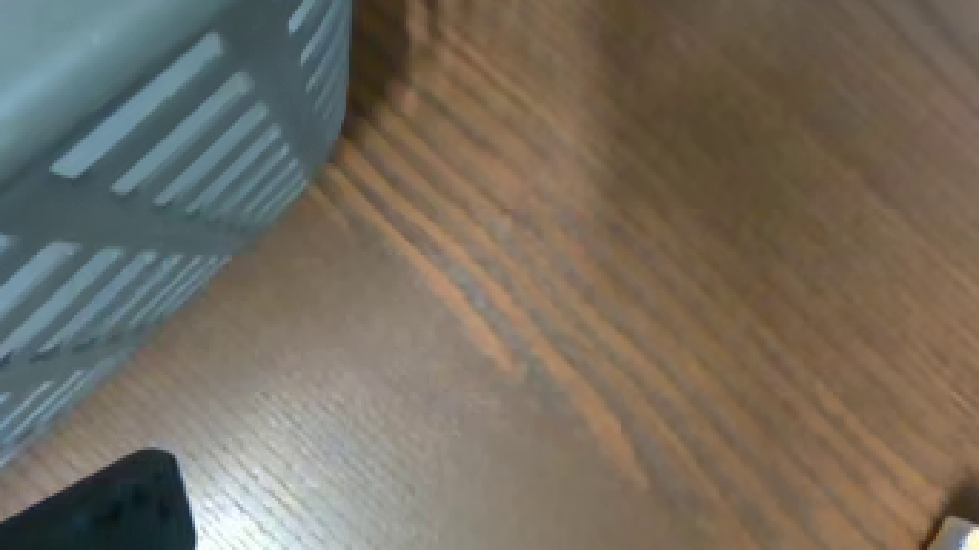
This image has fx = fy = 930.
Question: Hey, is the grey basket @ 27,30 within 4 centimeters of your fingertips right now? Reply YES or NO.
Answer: NO

